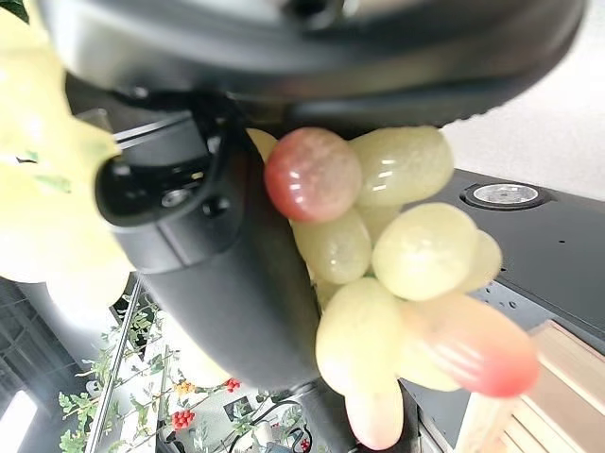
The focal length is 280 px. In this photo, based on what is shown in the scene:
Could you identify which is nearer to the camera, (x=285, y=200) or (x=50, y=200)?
(x=285, y=200)

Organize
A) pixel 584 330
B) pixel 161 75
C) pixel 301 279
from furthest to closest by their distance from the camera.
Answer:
pixel 584 330, pixel 301 279, pixel 161 75

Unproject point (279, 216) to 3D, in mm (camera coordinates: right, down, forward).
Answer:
(-5, -4, 67)

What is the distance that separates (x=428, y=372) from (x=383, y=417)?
2.8 centimetres

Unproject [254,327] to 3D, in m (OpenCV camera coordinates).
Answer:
(-0.012, 0.023, 0.070)

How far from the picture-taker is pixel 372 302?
7.9cm

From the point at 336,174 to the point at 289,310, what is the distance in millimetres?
39

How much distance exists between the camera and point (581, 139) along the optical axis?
63.3 centimetres

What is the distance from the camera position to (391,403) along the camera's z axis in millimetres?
100

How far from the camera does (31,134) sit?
0.069 meters

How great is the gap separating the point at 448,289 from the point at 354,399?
5.0 centimetres

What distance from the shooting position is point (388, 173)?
7.0cm

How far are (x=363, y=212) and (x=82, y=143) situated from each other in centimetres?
7.2

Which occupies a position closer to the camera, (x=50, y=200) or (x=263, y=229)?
(x=263, y=229)

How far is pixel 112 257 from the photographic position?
9.7cm

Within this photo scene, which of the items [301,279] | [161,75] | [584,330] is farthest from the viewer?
[584,330]

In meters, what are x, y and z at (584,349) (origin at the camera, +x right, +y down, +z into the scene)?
(0.398, 0.162, 0.395)

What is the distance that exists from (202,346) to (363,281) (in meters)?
0.047

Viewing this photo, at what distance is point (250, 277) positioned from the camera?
62 mm

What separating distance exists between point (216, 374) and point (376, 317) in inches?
2.00

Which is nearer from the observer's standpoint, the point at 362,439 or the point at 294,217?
the point at 294,217

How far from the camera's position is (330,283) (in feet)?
0.292

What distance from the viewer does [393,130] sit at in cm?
6.6
